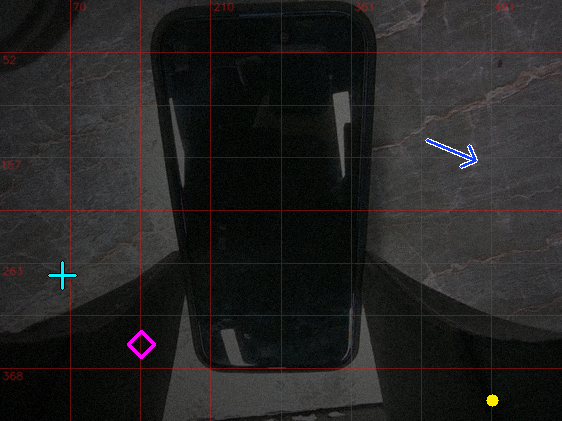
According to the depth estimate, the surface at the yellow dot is 6.1 centimetres from the camera.
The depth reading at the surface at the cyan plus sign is 15.7 centimetres.
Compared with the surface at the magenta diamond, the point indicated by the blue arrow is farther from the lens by 4.2 centimetres.
